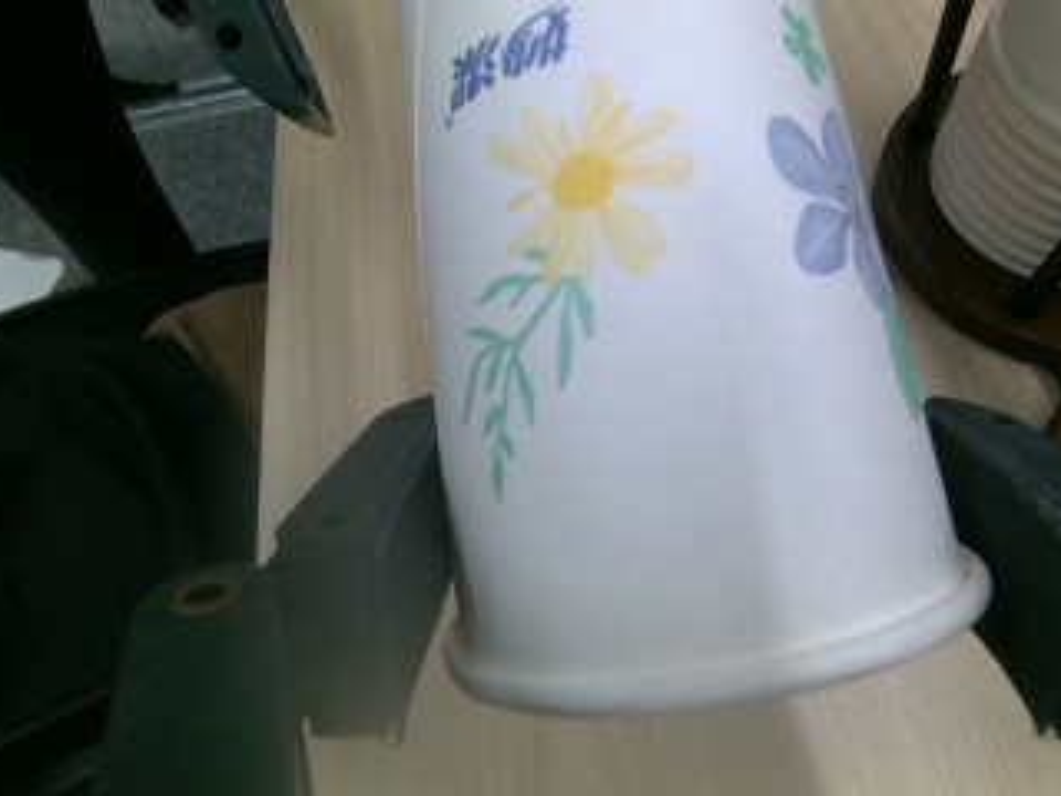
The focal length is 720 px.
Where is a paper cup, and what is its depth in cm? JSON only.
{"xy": [671, 333], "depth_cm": 5.6}
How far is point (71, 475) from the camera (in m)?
0.237
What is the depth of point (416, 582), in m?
0.069
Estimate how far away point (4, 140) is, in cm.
33.8
